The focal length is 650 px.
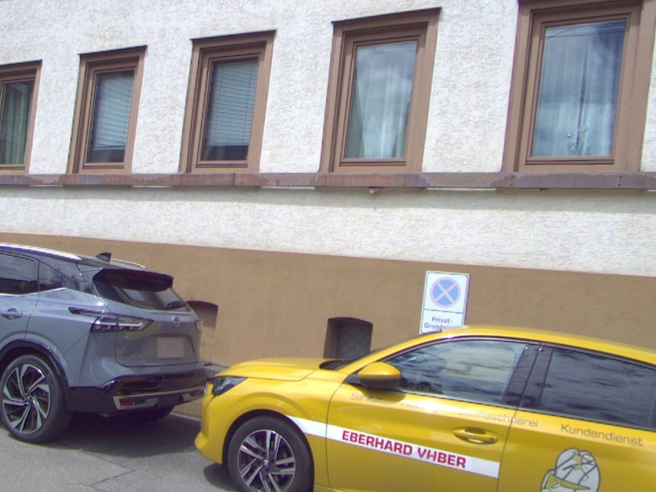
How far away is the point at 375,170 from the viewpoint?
7120 millimetres

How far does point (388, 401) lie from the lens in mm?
4187

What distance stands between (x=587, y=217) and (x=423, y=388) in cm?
274

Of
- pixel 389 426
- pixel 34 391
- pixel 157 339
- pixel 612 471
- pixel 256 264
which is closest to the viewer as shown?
pixel 612 471

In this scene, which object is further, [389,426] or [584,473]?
[389,426]

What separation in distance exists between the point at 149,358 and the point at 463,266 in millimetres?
3089

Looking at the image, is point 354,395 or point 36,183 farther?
point 36,183

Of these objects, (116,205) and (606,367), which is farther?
(116,205)

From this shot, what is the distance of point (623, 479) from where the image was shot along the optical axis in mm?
3705

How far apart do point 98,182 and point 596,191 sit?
563cm

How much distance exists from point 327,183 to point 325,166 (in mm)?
241

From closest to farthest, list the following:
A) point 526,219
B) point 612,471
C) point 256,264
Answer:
point 612,471
point 526,219
point 256,264

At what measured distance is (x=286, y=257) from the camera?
7.17 metres

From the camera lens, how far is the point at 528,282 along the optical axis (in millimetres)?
6319

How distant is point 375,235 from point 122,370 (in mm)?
3029

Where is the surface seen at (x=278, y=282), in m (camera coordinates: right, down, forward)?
(-0.55, 0.38, 7.18)

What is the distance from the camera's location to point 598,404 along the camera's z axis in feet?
16.9

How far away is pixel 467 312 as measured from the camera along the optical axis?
6467 millimetres

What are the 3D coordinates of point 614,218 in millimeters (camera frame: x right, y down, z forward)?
(2427, -205, 6196)

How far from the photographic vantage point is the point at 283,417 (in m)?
4.44

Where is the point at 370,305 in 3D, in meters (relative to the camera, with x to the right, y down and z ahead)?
(0.42, 0.59, 6.78)

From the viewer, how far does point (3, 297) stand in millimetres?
5287

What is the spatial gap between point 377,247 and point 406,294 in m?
0.56
